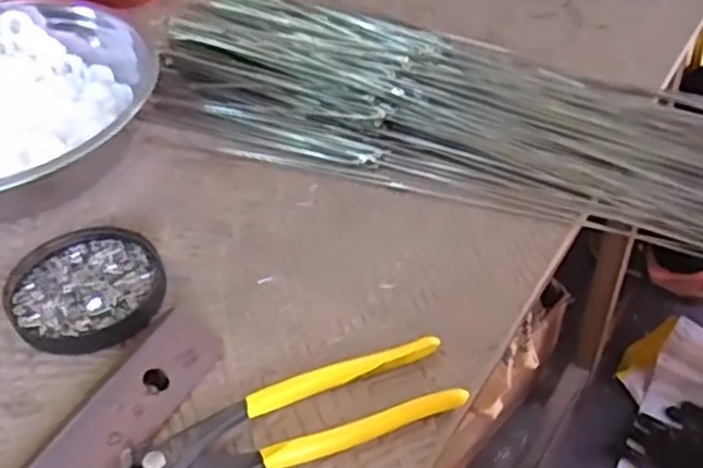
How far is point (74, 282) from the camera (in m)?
0.435
